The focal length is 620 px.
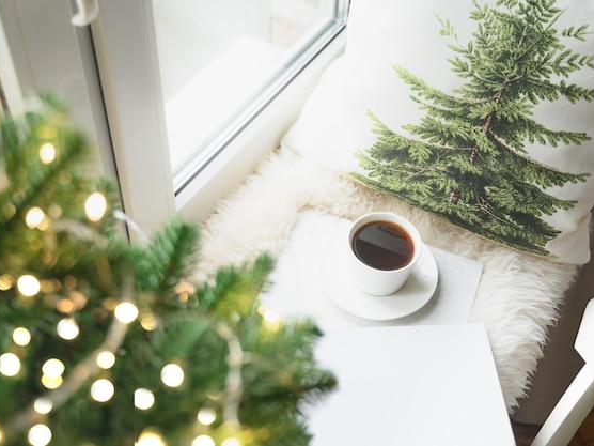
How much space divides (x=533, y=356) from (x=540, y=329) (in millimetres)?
34

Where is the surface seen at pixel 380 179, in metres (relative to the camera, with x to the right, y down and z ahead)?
(0.11, -0.06, 0.79)

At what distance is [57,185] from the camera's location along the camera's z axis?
0.35 meters

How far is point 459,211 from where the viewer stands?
30.4 inches

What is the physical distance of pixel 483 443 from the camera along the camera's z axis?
2.02 ft

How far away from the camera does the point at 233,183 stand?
2.82ft

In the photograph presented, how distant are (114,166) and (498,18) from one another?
17.1 inches

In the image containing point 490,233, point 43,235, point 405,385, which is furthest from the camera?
point 490,233

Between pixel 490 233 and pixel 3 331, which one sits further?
pixel 490 233

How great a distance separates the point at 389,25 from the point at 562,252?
0.35m

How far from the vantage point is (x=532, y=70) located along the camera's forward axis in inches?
25.5

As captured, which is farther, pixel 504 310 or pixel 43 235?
pixel 504 310

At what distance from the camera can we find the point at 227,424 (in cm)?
31

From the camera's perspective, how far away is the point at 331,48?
0.95 m

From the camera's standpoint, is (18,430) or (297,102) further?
(297,102)

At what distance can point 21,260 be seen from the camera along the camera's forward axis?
343 millimetres

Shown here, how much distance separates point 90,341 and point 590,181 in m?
0.58

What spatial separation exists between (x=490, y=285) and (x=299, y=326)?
48 cm

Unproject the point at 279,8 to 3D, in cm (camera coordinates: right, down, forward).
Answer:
(-3, -33, 94)

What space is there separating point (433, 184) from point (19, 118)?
52 cm

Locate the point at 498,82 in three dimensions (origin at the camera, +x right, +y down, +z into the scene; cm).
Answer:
(22, -15, 67)

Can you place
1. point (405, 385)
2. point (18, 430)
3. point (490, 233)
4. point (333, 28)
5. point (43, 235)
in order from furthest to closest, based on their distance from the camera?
point (333, 28) > point (490, 233) > point (405, 385) > point (43, 235) > point (18, 430)

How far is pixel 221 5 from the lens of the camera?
81cm
